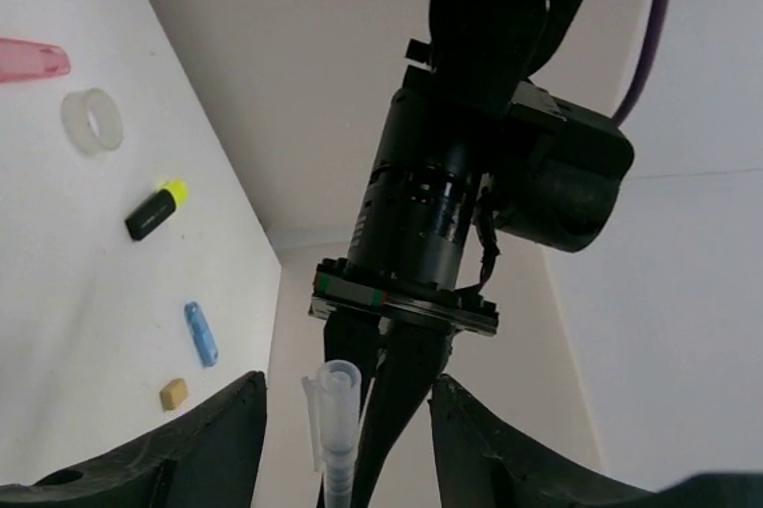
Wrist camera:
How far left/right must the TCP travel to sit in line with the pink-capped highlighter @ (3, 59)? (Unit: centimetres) Best guess: 24 cm left.
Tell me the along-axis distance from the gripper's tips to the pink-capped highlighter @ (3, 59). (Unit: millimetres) 273 mm or so.
